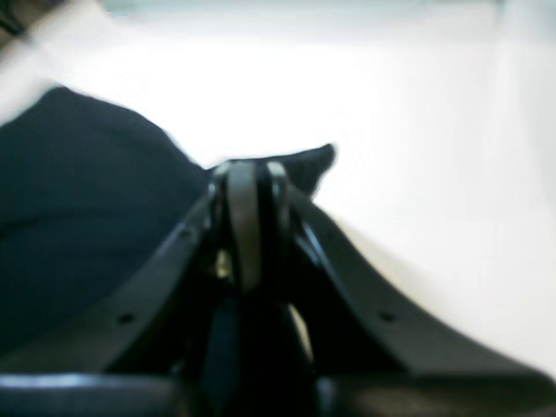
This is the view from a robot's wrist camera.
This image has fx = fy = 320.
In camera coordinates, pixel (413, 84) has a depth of 0.377 m.
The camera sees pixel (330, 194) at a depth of 0.295 m.
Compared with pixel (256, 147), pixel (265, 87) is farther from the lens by 0.067 m.
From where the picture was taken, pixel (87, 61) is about 0.548 m away.
